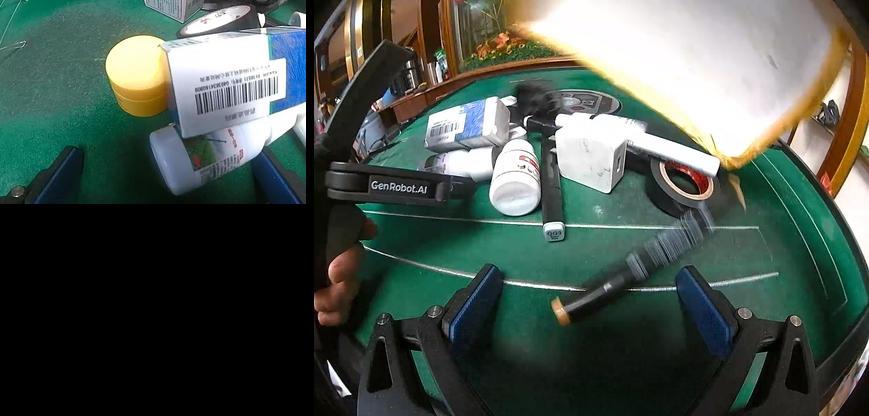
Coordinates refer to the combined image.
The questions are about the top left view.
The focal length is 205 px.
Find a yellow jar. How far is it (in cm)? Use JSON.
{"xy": [136, 74], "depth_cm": 10.6}
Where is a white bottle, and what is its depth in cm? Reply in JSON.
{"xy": [203, 161], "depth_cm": 8.1}
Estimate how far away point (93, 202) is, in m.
0.10
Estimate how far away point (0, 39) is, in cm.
17.4
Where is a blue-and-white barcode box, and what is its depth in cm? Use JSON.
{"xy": [239, 78], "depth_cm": 7.3}
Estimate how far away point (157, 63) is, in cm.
11.0
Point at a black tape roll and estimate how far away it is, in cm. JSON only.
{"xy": [219, 21], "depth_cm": 12.1}
